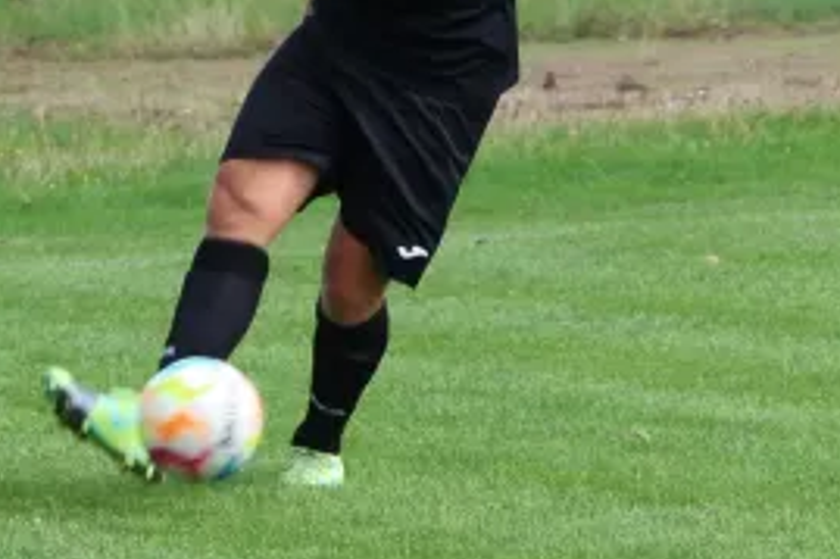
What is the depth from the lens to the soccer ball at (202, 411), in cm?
1742.2
